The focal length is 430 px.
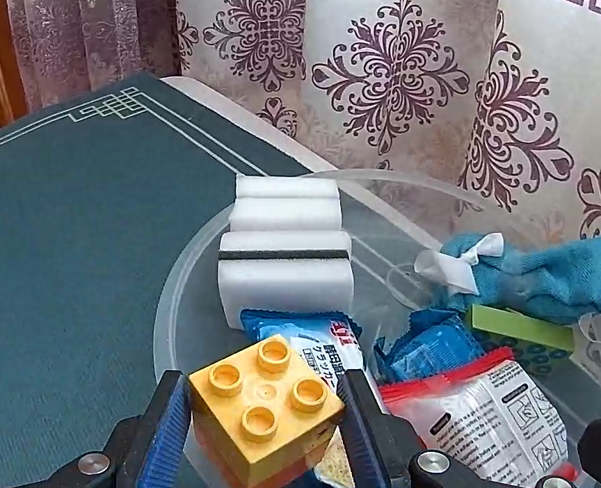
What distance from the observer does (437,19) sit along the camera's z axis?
0.297 meters

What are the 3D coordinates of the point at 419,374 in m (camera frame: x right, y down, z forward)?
(0.049, 0.052, 0.163)

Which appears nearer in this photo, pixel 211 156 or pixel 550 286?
pixel 550 286

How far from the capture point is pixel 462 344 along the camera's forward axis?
175 millimetres

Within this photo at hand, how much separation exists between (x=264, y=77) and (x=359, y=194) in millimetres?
254

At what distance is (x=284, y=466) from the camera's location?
0.351ft

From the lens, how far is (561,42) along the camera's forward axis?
0.609ft

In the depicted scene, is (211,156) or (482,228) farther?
(211,156)

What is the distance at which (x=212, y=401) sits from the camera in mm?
103

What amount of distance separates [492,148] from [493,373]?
6.39 inches

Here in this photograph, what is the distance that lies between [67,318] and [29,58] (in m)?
0.491

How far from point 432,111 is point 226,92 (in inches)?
8.91

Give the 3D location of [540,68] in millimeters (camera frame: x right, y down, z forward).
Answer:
(138, -101, 203)

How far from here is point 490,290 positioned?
0.665ft

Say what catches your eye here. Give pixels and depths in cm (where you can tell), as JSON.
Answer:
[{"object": "red-edged white packet", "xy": [494, 421], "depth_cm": 12.8}, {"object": "teal cloth", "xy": [535, 272], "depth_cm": 19.1}, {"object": "yellow-and-orange toy brick", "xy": [264, 425], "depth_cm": 10.1}, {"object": "green sponge", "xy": [522, 331], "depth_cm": 18.5}, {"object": "clear plastic bowl", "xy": [188, 254]}, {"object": "patterned curtain", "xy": [508, 74], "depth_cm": 22.0}]

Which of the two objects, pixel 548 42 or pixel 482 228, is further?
pixel 482 228

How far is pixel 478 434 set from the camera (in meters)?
0.125

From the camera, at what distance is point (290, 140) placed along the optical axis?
36.7cm
